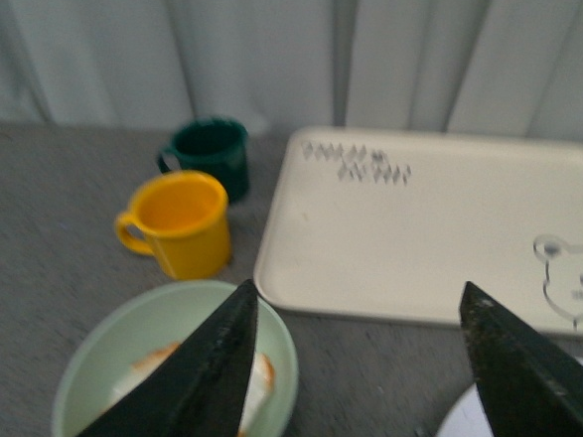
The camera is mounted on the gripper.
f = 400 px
Prompt: With the cream bear tray at <384, 219> as the reference, is the yellow mug to its left or right in the image?
Response: left

Prompt: would the gripper's fingertips end up beyond the cream bear tray at <384, 219> after going 600 mm forward? (yes/no)
Response: yes

